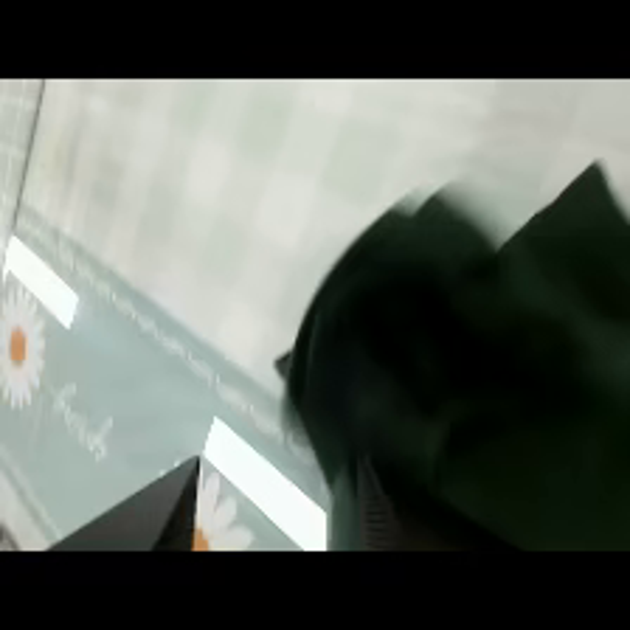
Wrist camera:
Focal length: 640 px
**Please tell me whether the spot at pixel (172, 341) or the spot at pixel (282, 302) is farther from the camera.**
The spot at pixel (172, 341) is further away.

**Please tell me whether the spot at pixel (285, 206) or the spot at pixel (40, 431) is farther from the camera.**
The spot at pixel (40, 431) is further away.

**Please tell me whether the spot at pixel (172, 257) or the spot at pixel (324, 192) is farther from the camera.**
The spot at pixel (172, 257) is further away.

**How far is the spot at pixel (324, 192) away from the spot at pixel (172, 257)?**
approx 144 millimetres

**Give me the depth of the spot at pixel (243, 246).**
Its depth is about 387 millimetres.

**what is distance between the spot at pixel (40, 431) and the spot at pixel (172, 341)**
About 242 millimetres apart.

